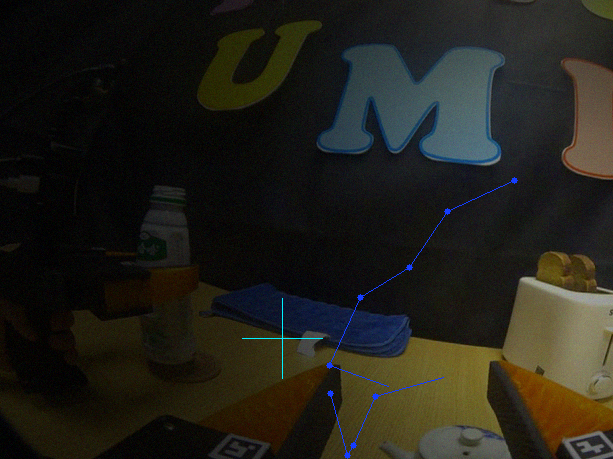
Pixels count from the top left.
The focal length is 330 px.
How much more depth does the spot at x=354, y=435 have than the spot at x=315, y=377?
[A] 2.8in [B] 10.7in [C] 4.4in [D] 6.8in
[C]
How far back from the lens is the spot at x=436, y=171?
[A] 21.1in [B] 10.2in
[A]
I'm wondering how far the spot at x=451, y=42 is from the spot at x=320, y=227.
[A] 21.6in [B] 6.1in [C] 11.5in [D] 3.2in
[A]
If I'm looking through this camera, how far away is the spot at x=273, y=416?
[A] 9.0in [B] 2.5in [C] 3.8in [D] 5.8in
[C]
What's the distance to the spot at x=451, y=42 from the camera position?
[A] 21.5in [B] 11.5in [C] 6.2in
[A]
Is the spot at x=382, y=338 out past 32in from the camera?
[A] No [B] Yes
[A]
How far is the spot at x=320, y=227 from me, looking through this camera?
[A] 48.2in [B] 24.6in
[B]
